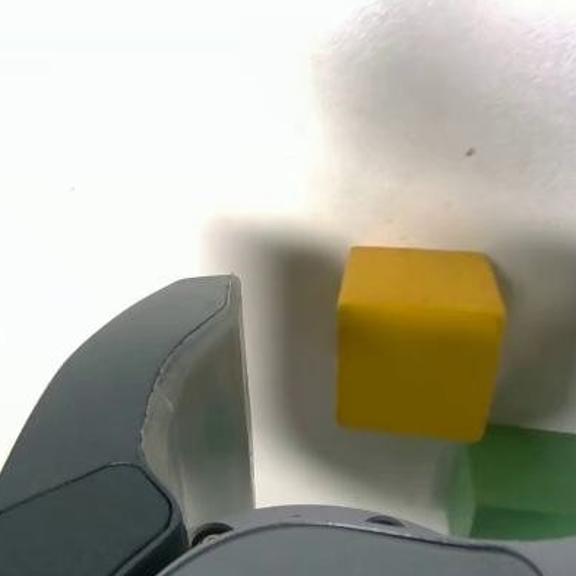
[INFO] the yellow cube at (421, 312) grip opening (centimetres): 4
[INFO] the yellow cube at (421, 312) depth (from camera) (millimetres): 141
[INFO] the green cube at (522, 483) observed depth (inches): 7
